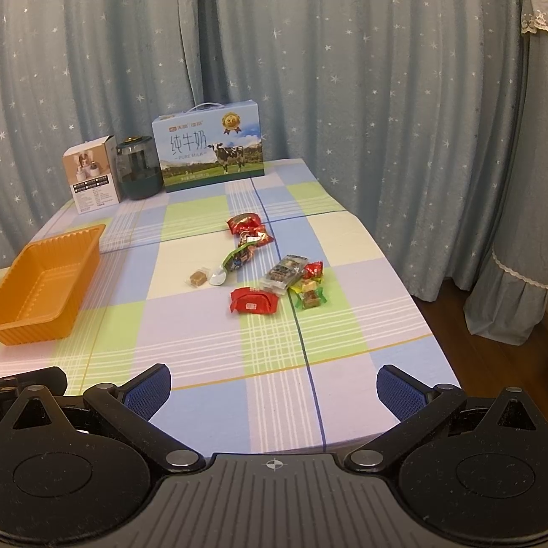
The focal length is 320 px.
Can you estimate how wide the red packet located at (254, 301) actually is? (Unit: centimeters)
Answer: My estimate is 3.4 cm.
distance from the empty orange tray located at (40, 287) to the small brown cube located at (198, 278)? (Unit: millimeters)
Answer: The distance is about 361 mm.
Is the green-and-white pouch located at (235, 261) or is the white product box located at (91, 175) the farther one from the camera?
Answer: The white product box is the farther one.
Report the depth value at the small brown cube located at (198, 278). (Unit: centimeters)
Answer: 48.1 cm or so.
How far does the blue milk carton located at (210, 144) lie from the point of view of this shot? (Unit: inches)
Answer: Its depth is about 29.0 in.
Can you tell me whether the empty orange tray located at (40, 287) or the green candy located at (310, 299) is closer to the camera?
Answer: It's the green candy.
